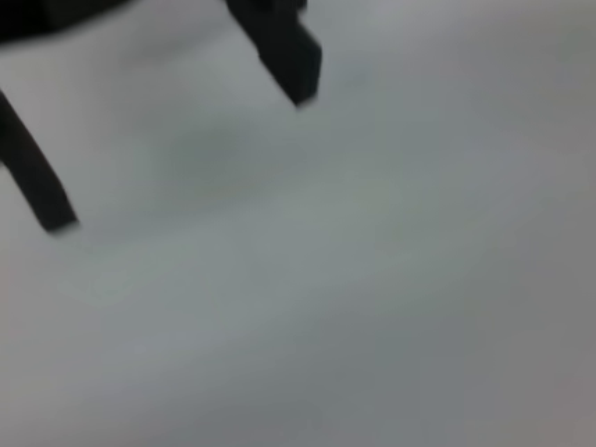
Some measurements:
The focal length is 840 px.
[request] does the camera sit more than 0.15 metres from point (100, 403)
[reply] Yes.
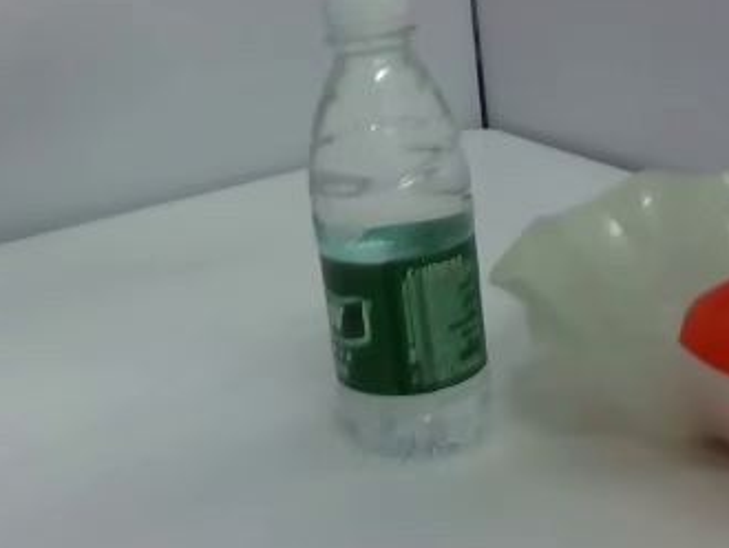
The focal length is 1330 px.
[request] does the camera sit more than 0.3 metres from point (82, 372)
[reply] Yes.
